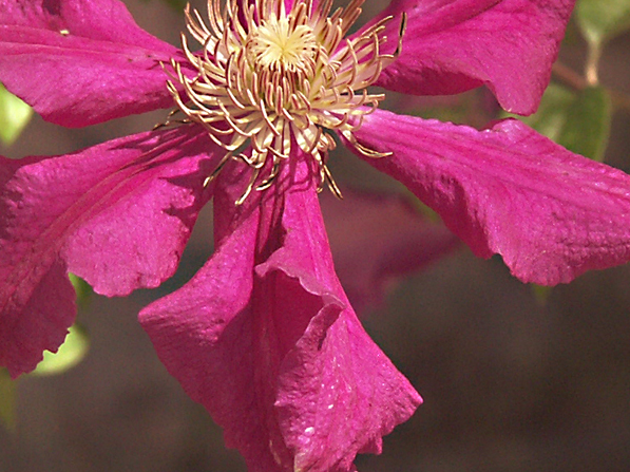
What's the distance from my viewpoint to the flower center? It's about 0.22 m away.
